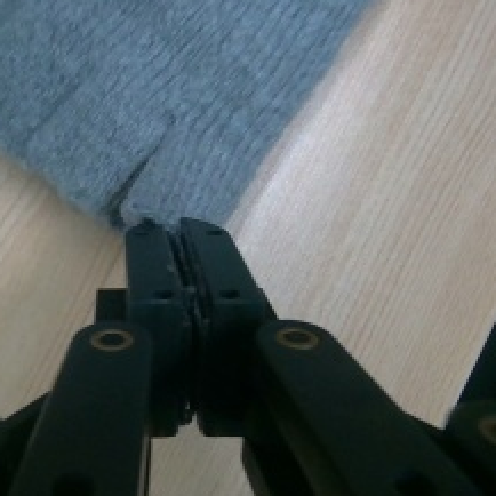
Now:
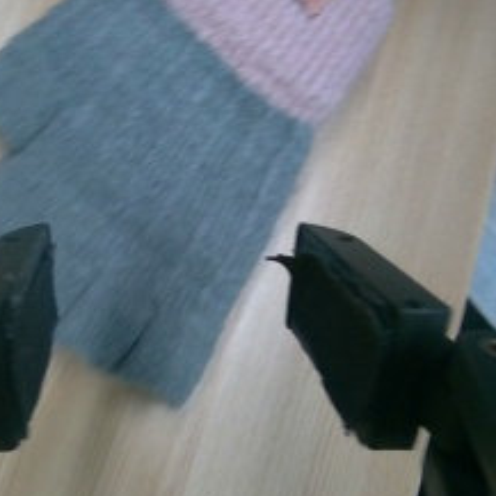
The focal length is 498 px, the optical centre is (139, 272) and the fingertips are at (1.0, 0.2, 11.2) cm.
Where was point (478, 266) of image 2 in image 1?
out of view
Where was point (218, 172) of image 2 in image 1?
out of view
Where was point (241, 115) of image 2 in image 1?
out of view
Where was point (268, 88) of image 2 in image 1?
out of view
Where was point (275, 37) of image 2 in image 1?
out of view
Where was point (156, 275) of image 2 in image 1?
[173, 82]
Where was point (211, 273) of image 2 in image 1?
[249, 92]
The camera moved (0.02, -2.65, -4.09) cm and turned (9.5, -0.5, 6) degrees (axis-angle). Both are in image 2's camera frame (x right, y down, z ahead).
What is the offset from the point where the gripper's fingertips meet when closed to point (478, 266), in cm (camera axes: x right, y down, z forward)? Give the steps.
Same point in image 1: out of view, so can't triangulate
Depth by eye ≈ 19.9 cm
Right of the camera ≈ 13.7 cm
Down from the camera ≈ -0.3 cm
Offset = (right, down, depth) - fingertips = (13.7, -0.3, 19.9) - (1.0, 0.2, 11.2) = (12.7, -0.5, 8.7) cm
Between the fingers? no
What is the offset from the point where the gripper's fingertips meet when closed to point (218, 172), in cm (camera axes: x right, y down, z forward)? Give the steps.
Same point in image 1: out of view, so can't triangulate
Depth by eye ≈ 17.1 cm
Right of the camera = (x - centre x) × depth / focal length = (218 - 139) × 17.1 / 498 = 2.7 cm
Down from the camera = (y - centre y) × depth / focal length = (172 - 272) × 17.1 / 498 = -3.4 cm
Offset = (right, down, depth) - fingertips = (2.7, -3.4, 17.1) - (1.0, 0.2, 11.2) = (1.7, -3.6, 5.9) cm
Between the fingers? no
